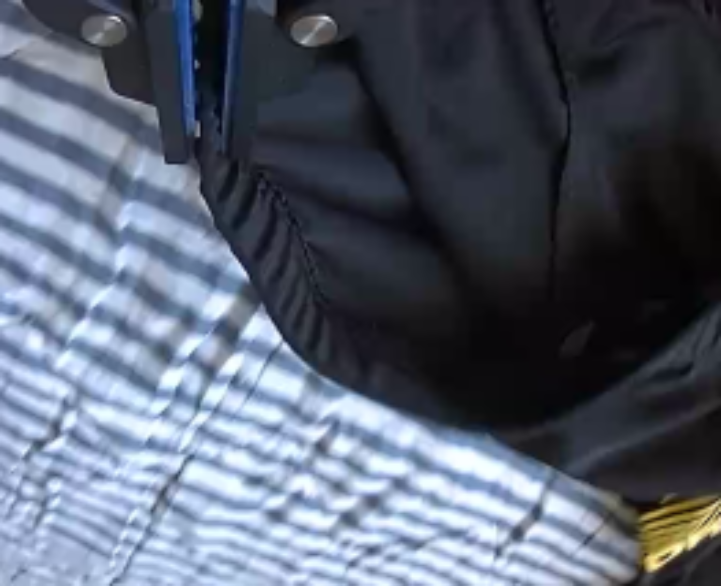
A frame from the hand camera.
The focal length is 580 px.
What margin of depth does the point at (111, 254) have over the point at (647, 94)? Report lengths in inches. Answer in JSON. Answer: {"result_in": 1.5}
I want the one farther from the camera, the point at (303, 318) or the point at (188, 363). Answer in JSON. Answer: {"result": "point at (188, 363)"}
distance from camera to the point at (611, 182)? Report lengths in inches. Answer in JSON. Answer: {"result_in": 7.5}
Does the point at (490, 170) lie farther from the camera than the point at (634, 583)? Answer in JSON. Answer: {"result": false}
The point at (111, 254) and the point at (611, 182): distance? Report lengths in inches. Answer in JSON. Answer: {"result_in": 7.5}
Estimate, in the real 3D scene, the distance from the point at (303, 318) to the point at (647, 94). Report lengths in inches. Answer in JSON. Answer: {"result_in": 5.6}
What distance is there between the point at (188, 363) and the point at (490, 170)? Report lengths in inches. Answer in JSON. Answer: {"result_in": 5.7}
